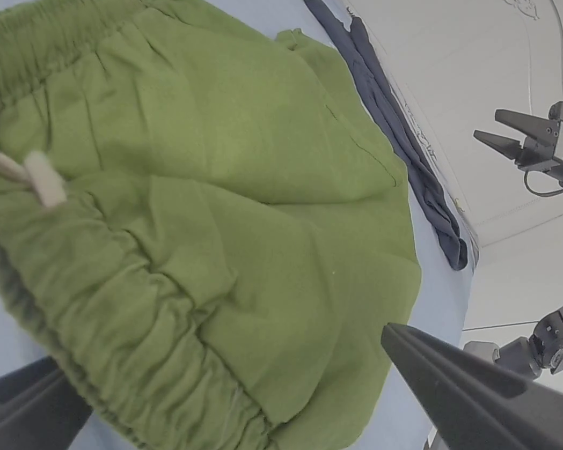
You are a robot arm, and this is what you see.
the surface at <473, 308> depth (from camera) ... 58 centimeters
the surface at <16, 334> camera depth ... 7 centimeters
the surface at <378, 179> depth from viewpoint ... 28 centimeters
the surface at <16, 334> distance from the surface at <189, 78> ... 14 centimeters
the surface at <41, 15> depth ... 7 centimeters
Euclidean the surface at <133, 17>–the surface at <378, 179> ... 26 centimeters
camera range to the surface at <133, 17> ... 11 centimeters
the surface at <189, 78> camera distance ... 12 centimeters
